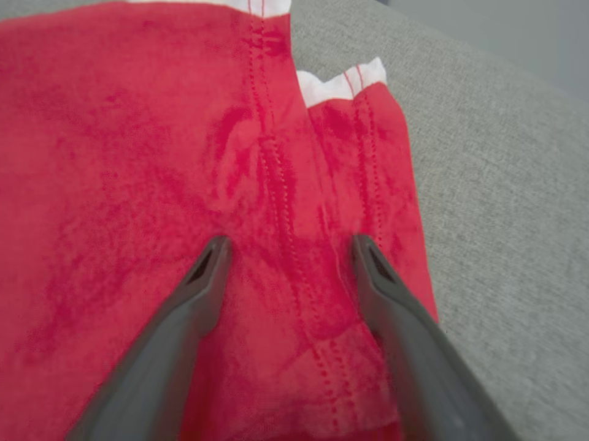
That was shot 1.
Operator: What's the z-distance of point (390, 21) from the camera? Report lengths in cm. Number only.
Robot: 17.6
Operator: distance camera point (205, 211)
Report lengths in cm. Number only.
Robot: 10.7
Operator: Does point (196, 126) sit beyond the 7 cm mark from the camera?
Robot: Yes.
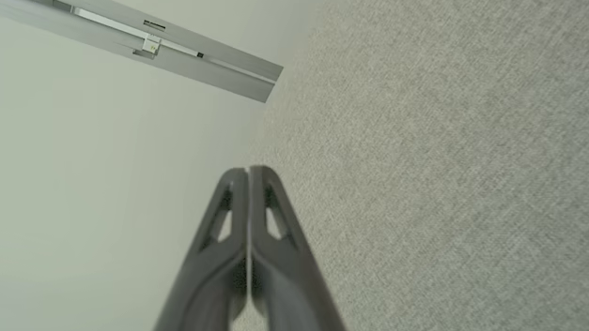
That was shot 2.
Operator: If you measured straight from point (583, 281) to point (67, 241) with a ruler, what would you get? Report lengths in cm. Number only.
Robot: 99.6
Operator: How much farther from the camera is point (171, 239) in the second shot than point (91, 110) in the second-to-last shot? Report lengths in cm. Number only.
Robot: 89.6
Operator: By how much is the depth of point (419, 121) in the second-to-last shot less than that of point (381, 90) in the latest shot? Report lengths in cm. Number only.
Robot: 13.5
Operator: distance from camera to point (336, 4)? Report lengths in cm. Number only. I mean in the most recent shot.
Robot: 38.3
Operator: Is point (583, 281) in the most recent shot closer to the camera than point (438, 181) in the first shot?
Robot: No.
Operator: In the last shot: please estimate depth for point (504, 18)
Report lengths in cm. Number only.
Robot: 21.6
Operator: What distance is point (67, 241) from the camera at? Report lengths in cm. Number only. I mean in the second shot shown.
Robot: 96.1
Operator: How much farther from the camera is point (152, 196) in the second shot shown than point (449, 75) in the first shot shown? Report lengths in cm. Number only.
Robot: 76.5
